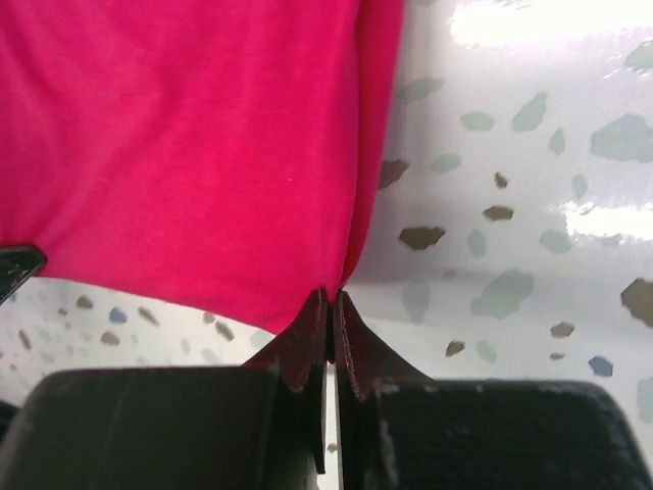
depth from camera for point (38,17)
Roughly 0.193 m.
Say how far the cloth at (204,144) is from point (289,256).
Roughly 0.063 m.
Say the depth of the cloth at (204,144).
Roughly 0.179 m.
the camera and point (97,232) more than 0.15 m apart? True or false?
True.
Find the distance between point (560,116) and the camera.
Roughly 0.133 m.
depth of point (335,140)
Roughly 0.155 m.
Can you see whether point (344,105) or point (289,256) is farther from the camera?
Point (289,256).
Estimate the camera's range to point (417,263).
Roughly 0.172 m.
